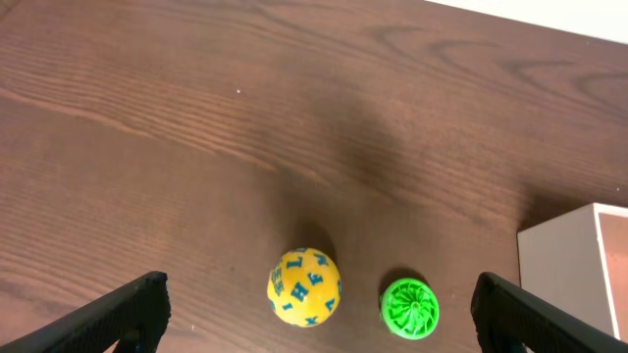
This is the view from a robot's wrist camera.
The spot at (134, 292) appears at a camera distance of 8.0cm.
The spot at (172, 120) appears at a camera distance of 38.8cm.
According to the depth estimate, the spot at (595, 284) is 24.3cm from the camera.
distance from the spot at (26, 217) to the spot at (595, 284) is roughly 52.8cm
